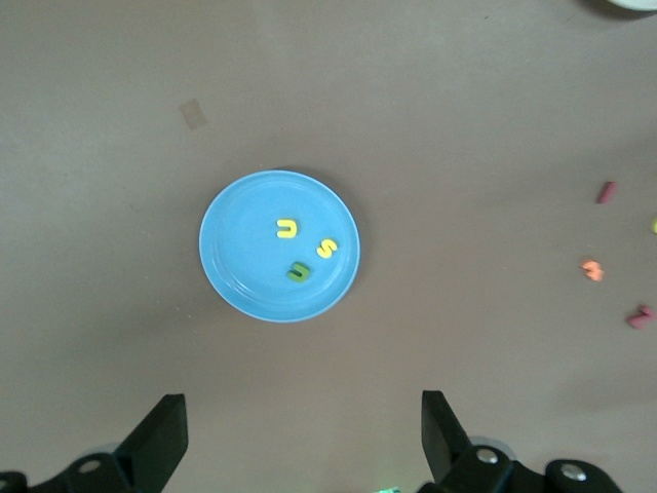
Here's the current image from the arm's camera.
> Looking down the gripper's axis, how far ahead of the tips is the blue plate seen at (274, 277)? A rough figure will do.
36 cm
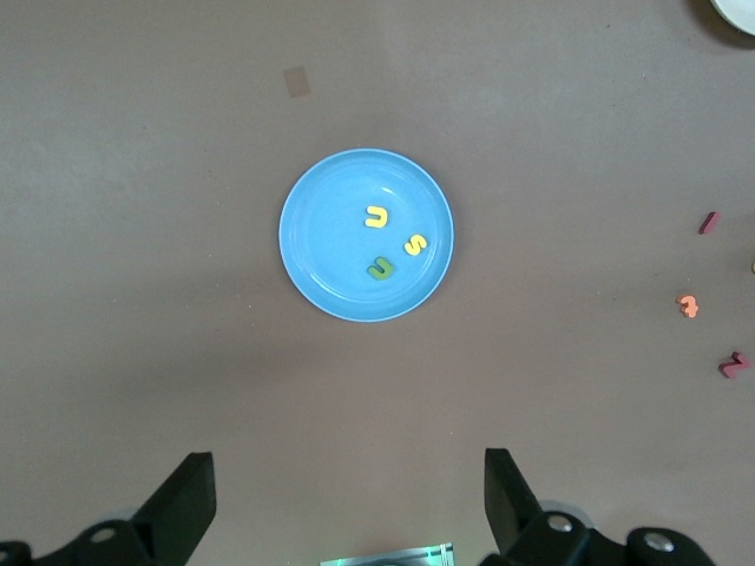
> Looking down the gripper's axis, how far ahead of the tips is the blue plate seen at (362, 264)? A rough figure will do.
39 cm
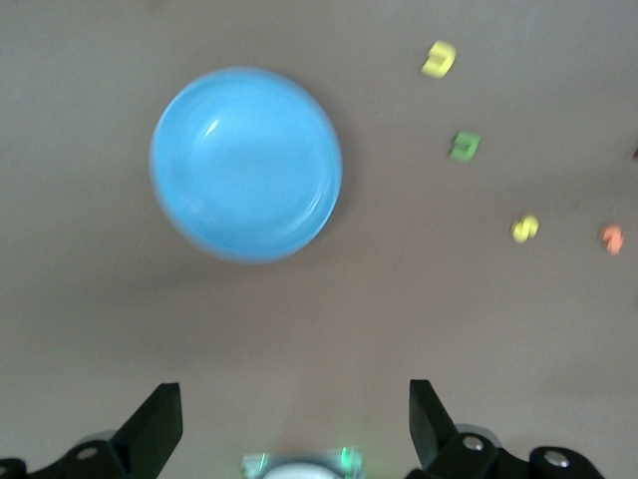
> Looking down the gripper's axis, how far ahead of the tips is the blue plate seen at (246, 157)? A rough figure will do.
26 cm
